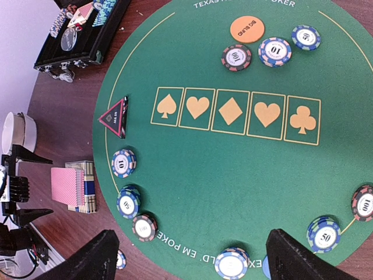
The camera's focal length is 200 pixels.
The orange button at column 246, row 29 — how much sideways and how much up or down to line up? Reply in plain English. 7.9 cm to the right and 13.1 cm up, then it's aligned.
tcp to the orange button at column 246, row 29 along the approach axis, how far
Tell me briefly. Approximately 22.2 cm.
